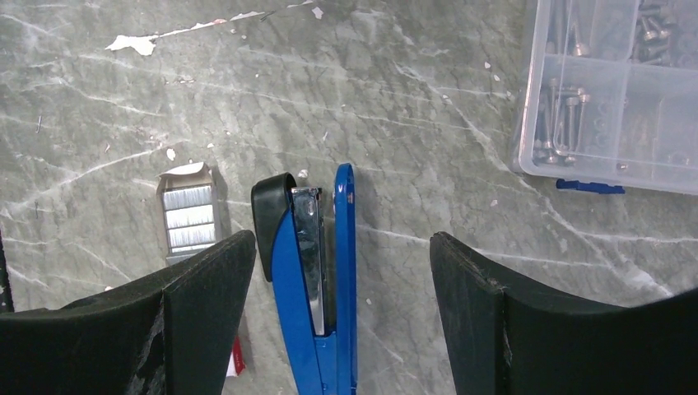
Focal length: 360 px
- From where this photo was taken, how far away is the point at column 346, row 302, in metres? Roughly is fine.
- Looks like 0.21 metres.
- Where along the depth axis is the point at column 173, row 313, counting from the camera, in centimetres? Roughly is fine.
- The camera is 8 centimetres from the point at column 173, row 313.
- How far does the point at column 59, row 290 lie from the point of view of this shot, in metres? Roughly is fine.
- The depth is 0.25 metres.
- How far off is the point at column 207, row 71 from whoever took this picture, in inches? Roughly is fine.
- 10 inches or so.
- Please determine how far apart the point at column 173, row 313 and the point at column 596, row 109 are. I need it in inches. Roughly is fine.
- Around 9 inches.
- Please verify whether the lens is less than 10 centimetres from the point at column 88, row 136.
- no
